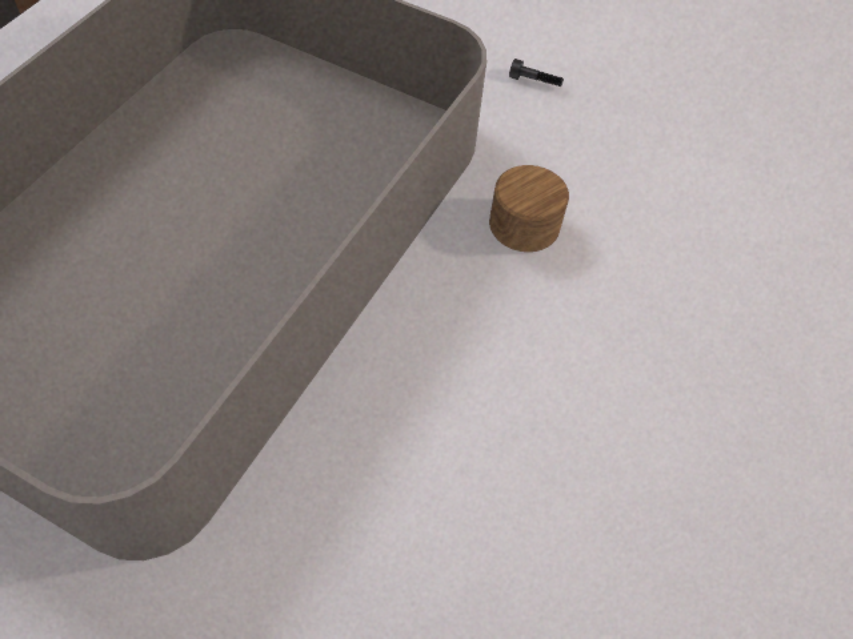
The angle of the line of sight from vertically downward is 34 deg.
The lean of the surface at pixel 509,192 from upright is 90 deg.
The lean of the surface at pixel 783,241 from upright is 90 deg.
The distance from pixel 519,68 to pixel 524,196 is 119 millimeters.
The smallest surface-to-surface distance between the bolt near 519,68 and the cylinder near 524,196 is 89 millimeters.
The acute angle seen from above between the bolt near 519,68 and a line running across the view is 21 deg.
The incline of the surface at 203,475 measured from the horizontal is 90 deg.
